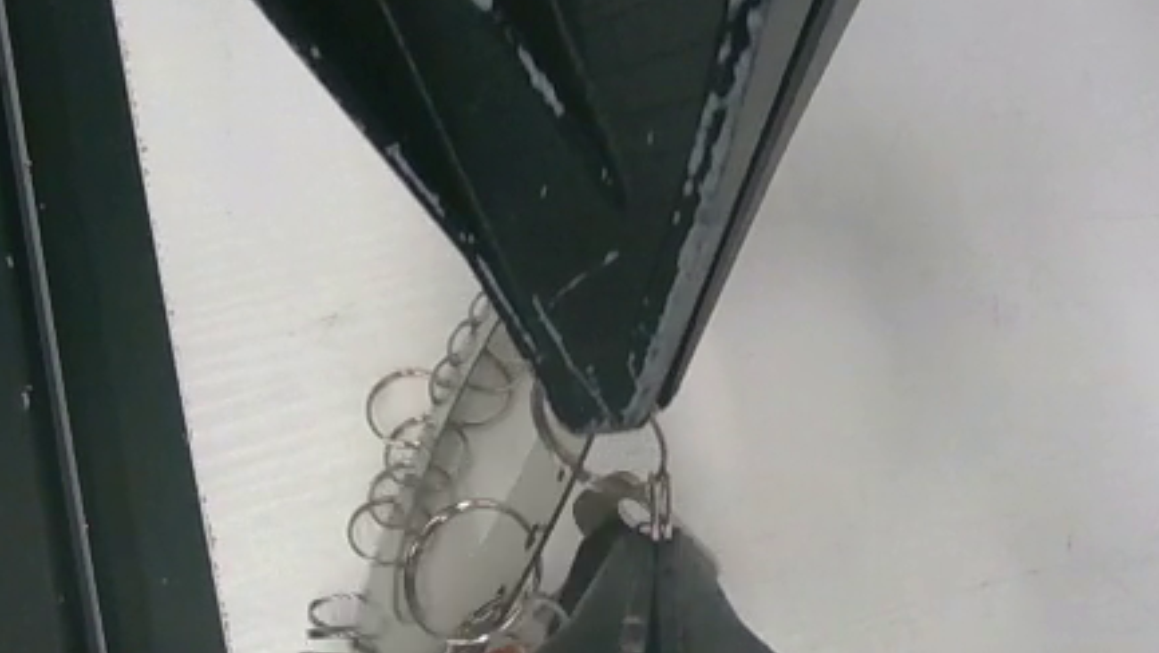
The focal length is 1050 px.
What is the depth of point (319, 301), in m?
0.286
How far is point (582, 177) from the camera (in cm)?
11.5
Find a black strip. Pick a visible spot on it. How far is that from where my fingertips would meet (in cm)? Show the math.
Where the fingertips would meet: at (654, 566), depth ~ 14.9 cm
Black strip: at (145, 555), depth ~ 27.2 cm
Forward = object depth - fingertip depth = 27.2 - 14.9 = 12.3 cm
Right of the fingertips ~ -13.4 cm
Down from the fingertips ~ 1.2 cm
Total distance = sqrt(forward**2 + right**2 + down**2) = sqrt(12.3**2 + (-13.4)**2 + 1.2**2) = 18.2 cm
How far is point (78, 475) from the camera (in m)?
0.275
